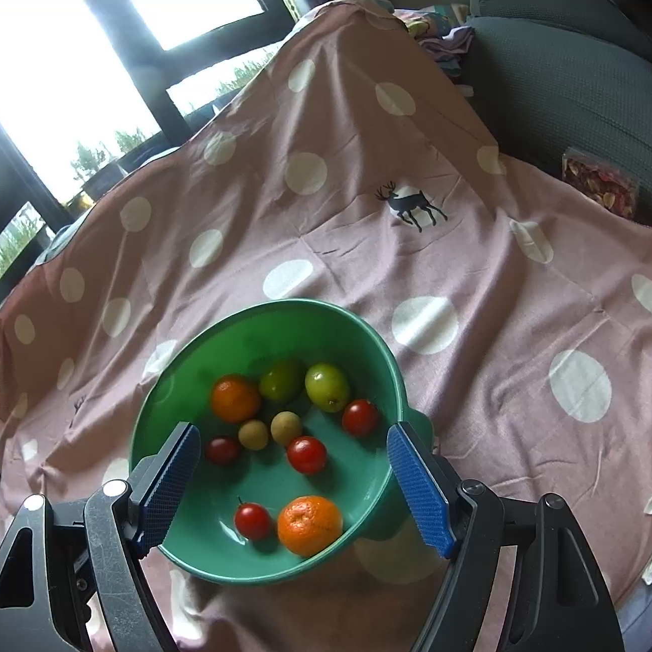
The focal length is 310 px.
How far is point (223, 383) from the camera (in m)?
0.260
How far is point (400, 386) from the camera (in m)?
0.159
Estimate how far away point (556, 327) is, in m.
0.213
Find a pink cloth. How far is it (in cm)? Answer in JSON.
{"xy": [538, 322], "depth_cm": 22.4}
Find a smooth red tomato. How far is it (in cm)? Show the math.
Position in the image: (307, 454)
Endpoints: (292, 440), (321, 469)
Apparent size = √((321 - 292)² + (469 - 440)²) = 41 px
Real size ≈ 3.0 cm
Depth = focal length · real size / apparent size = 310 · 3.0 / 41 = 22.7 cm
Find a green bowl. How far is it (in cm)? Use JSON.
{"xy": [312, 331], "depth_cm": 24.7}
